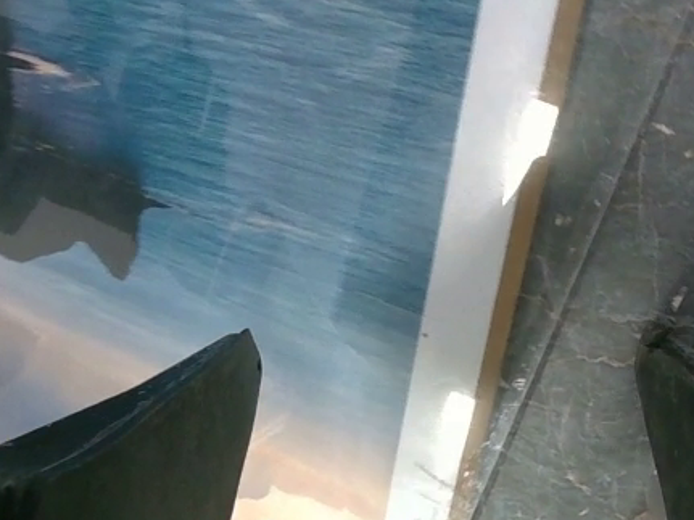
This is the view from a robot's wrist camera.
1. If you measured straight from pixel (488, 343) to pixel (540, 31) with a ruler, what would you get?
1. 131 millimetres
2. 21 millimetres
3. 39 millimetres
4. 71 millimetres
4
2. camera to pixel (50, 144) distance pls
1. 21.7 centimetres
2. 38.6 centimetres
1
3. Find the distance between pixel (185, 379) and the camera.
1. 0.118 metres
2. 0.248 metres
1
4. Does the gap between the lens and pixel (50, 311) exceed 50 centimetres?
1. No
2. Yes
1
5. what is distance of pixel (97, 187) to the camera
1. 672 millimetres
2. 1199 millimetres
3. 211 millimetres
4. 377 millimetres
3
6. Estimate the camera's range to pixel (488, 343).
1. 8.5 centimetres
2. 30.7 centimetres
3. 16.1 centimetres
3
